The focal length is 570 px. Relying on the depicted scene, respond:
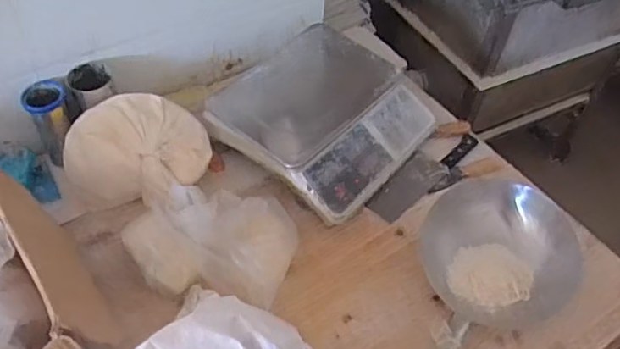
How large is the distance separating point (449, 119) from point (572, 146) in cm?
112.0

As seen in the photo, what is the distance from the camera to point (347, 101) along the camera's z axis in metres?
1.173

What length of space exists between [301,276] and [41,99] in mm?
532

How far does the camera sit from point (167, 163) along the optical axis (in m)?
0.926

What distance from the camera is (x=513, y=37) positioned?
1.390 m

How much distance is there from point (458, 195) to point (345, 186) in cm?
18.9

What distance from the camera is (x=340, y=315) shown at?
0.866 m

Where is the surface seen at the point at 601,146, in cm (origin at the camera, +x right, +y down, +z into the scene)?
(104.4, -9.8, 202.5)

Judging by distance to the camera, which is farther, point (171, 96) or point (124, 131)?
point (171, 96)

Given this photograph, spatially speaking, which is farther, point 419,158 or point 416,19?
point 416,19

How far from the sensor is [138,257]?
830 millimetres

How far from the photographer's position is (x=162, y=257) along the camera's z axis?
32.82 inches

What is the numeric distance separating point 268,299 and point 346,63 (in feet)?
1.725

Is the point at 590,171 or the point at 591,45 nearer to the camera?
the point at 591,45

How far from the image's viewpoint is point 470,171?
104.0 cm

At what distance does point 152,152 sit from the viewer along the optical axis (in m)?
0.921

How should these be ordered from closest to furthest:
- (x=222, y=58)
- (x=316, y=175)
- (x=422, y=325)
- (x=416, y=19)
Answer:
(x=422, y=325) < (x=316, y=175) < (x=222, y=58) < (x=416, y=19)

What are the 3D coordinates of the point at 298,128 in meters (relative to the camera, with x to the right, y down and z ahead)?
(-0.027, -0.108, 1.327)

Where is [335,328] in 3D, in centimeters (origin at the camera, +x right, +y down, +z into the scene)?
(3.9, 23.1, 85.2)

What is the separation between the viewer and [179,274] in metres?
0.838

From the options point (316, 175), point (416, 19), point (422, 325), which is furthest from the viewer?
point (416, 19)

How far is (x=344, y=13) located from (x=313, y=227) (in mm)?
689

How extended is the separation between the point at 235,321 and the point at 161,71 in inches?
25.33
